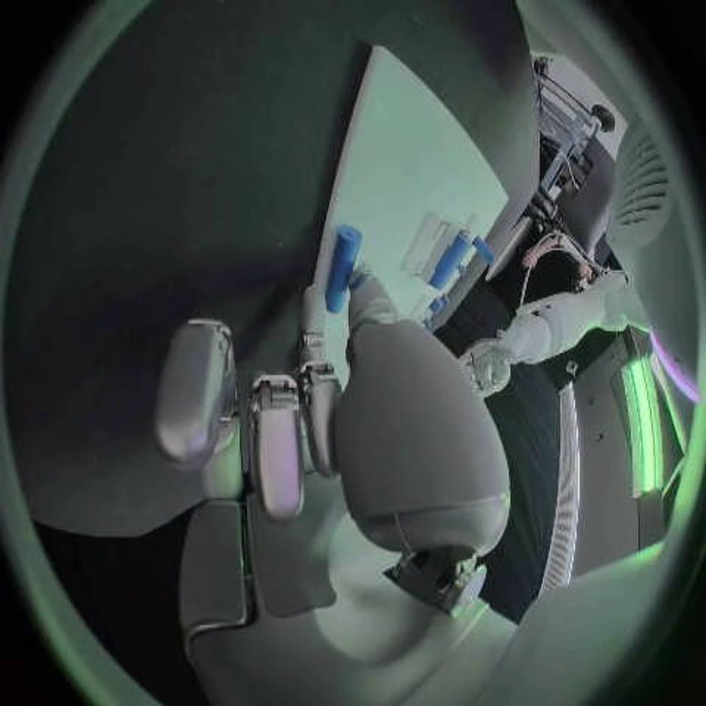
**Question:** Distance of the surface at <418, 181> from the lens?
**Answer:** Close to 4.7 in.

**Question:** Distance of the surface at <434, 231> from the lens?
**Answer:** Close to 6.2 in.

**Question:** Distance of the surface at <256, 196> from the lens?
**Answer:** Close to 2.8 in.

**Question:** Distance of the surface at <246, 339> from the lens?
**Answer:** Close to 5.0 in.

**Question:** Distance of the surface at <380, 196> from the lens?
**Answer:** Close to 4.3 in.

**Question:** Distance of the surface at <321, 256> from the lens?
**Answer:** Close to 4.6 in.

